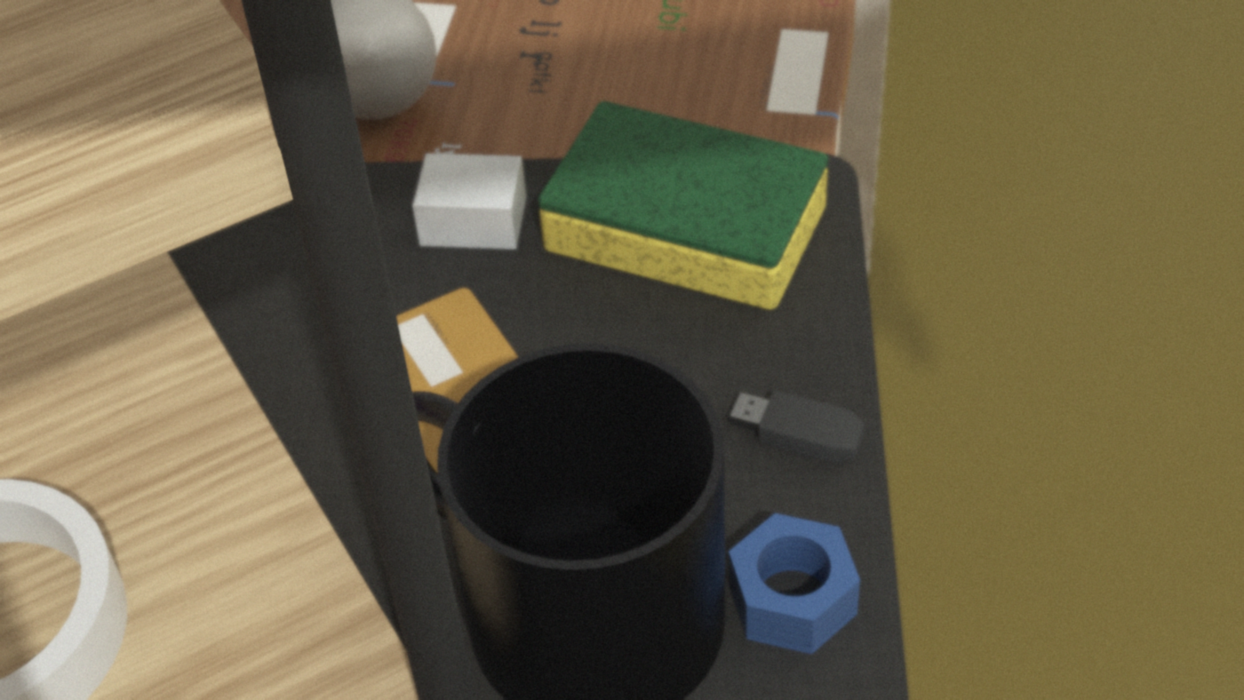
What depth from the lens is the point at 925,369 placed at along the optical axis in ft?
5.415

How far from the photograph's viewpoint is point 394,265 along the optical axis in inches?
28.64

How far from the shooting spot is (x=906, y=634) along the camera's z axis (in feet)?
4.801

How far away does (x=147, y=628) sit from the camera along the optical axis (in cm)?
60.0

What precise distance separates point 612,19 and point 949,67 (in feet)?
3.839

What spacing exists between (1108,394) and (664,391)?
113.3 cm

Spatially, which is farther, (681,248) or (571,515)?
(681,248)

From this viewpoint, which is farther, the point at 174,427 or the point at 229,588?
the point at 174,427

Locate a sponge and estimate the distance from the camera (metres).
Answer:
(685, 202), 0.701 metres

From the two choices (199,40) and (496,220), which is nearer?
(199,40)

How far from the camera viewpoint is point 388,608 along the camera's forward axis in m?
0.617

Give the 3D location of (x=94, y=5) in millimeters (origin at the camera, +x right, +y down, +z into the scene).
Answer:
(-121, -79, 415)

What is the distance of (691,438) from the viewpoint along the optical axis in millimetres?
573

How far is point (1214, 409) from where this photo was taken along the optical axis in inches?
63.14

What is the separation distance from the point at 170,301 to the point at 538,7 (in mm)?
238

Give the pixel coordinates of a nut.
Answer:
[798, 553]

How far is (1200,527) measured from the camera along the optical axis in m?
1.520

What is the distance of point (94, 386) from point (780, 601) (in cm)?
27.2

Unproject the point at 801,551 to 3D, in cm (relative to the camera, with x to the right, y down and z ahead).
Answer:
(6.1, 6.8, 61.1)
